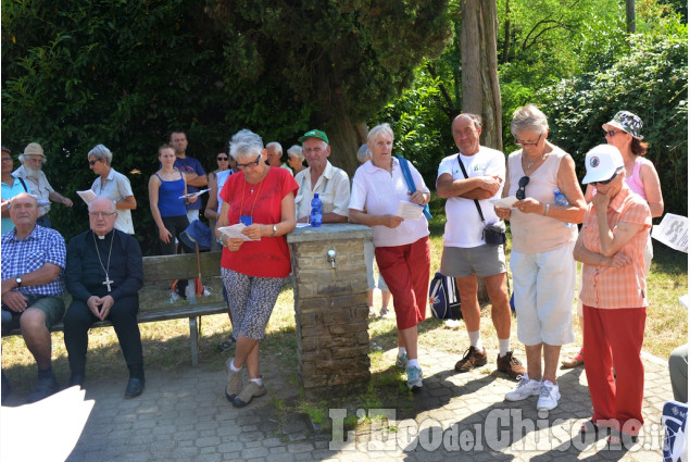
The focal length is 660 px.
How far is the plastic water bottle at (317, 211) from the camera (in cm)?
542.6
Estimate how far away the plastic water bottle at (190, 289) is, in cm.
684.8
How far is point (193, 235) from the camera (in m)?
6.28
